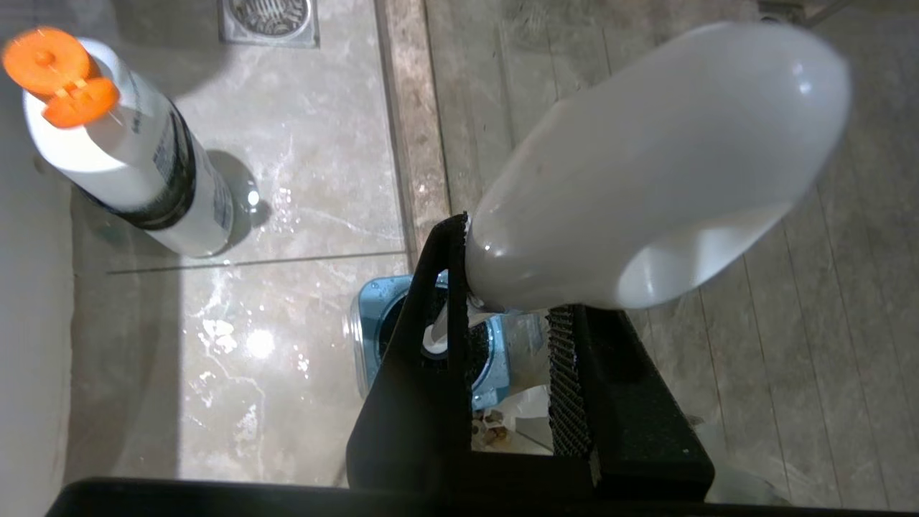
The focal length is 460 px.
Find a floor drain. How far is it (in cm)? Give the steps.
Location: (268, 20)
Opposite edges: (219, 24), (317, 24)
Size in pixels = 317 − 219 = 98 px
Real size ≈ 10.1 cm
Depth = focal length × real size / size in pixels = 460 × 10.1 / 98 = 47.4 cm
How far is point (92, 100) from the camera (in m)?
0.193
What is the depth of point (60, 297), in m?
0.405
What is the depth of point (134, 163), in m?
0.244
